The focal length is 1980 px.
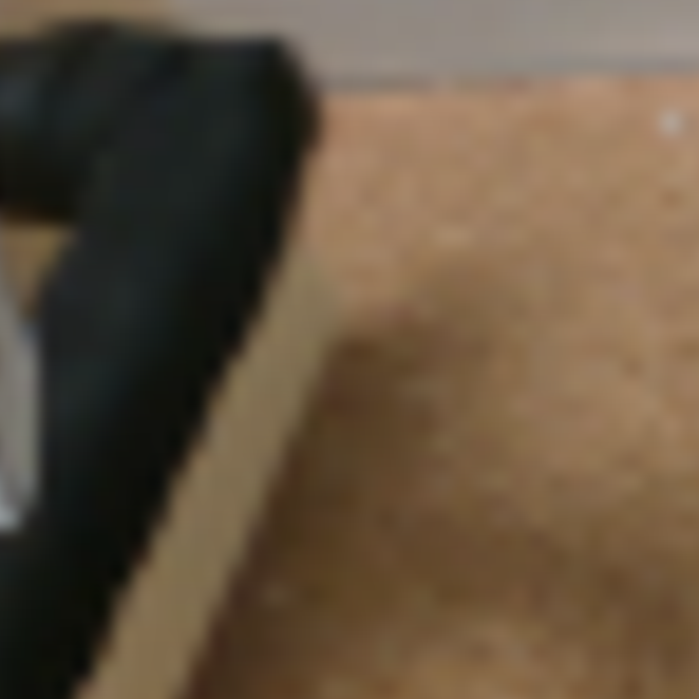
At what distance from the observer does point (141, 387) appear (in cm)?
28.0

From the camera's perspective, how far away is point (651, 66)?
1.711 feet

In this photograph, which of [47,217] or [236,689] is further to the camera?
[236,689]

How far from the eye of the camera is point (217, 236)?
11.61 inches

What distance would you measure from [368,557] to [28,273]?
0.367 feet

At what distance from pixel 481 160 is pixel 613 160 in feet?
0.124

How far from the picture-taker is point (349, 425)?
1.574ft

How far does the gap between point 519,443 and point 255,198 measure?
169 millimetres

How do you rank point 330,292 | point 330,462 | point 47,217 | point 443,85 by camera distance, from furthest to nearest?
point 443,85
point 330,292
point 330,462
point 47,217

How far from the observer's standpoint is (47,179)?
1.073 ft

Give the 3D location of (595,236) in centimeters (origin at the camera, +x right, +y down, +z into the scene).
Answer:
(6.1, -2.8, 48.9)

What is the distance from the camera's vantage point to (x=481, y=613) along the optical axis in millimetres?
428

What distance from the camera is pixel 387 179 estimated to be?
533mm

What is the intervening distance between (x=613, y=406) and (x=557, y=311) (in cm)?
3.6

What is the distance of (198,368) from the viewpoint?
0.946ft

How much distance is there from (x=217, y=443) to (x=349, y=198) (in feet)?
0.384

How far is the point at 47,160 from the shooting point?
32.5 cm

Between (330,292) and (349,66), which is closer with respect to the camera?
(330,292)

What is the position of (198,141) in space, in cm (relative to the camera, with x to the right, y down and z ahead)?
(-2.2, -3.1, 30.3)

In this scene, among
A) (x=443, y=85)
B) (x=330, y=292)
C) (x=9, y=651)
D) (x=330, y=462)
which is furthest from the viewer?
(x=443, y=85)

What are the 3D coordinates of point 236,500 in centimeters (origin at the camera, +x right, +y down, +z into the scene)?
(-2.5, 3.4, 44.8)

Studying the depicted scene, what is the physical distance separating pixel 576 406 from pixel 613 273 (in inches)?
1.60

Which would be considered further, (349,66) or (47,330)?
(349,66)
